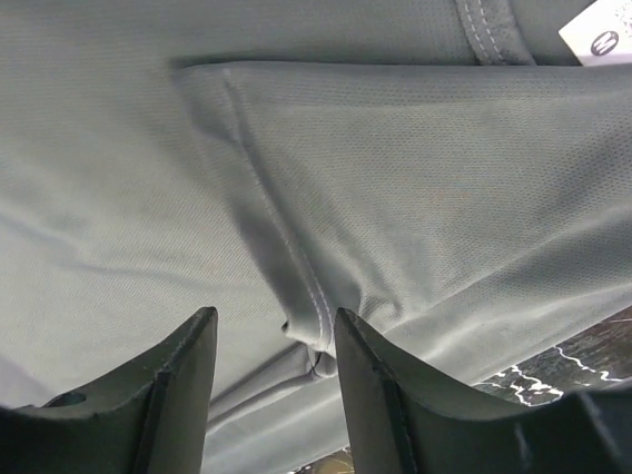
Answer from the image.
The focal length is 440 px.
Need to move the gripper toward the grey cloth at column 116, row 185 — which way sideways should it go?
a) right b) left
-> b)
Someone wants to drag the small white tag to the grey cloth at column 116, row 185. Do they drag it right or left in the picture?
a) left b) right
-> a)
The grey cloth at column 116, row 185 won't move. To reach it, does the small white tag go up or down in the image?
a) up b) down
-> b)
